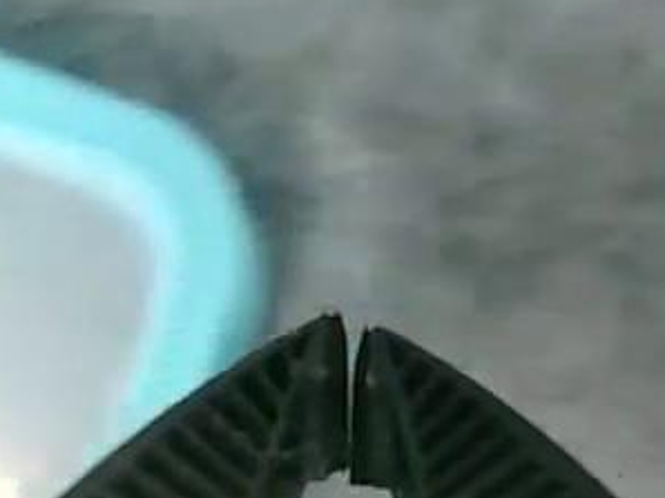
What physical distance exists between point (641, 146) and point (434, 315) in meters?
0.046

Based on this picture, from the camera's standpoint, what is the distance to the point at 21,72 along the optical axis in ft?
0.533

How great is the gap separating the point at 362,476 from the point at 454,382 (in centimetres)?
1.7

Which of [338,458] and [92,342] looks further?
[92,342]

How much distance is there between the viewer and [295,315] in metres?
0.172

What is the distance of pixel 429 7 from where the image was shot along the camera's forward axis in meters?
0.166

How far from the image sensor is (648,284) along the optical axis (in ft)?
0.555

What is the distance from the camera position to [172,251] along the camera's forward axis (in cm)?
16.1

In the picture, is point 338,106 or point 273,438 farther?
point 338,106

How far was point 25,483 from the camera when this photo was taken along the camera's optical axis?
0.165 meters

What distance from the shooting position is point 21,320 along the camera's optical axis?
16.4cm

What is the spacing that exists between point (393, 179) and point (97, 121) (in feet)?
0.159

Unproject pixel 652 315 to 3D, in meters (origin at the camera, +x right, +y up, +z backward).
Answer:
(0.055, -0.012, -0.170)

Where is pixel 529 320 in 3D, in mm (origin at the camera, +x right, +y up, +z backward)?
(34, -12, -171)

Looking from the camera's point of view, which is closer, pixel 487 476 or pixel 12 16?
pixel 487 476

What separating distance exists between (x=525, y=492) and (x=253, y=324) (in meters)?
0.075

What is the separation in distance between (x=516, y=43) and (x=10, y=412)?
3.95 inches

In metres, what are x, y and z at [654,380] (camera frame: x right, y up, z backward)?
(0.055, -0.023, -0.170)

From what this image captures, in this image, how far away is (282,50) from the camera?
16.8cm

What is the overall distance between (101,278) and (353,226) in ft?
0.136

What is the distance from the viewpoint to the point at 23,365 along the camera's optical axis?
0.538 feet
